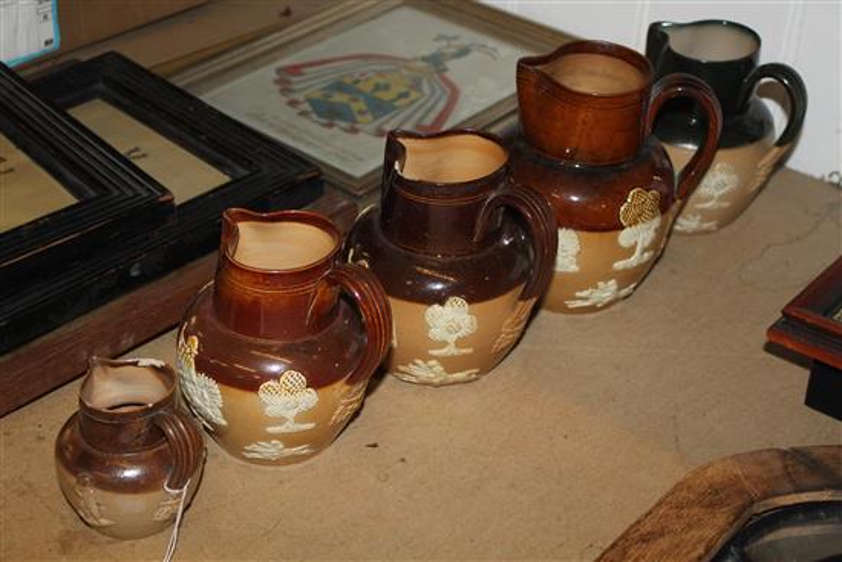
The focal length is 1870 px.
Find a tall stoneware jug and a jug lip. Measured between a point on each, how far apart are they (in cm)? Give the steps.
Tall stoneware jug: at (603, 164), depth ≈ 133.9 cm
Jug lip: at (591, 49), depth ≈ 137.6 cm
Gap in the image plane ≈ 8.7 cm
Depth gap = 137.6 - 133.9 = 3.7 cm
Straight-line distance = √(gap in the image plane² + depth gap²) = √(8.7² + 3.7²) = 9.5 cm
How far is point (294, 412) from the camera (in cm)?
120.9
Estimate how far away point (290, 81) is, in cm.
164.9
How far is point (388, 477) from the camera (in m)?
1.27
